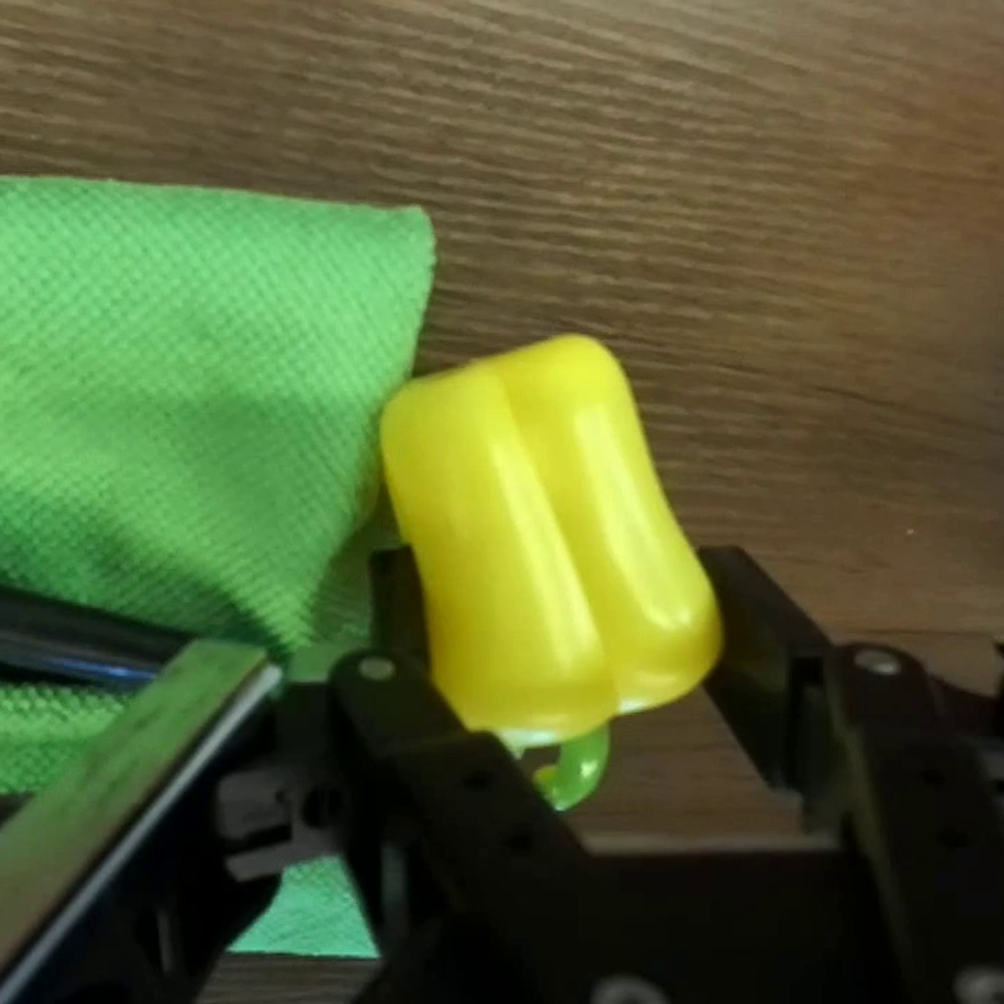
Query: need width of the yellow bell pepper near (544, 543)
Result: Around 40 mm across.
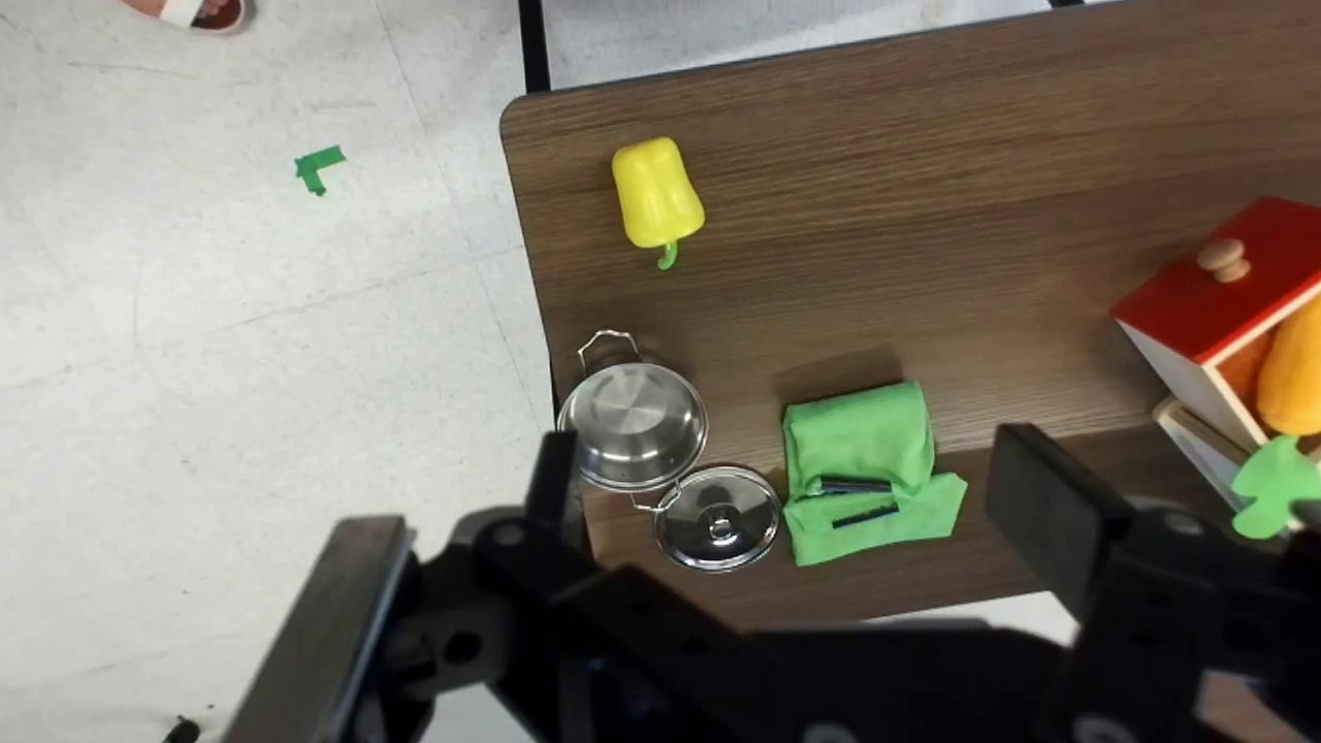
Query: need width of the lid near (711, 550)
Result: Around 100 mm across.
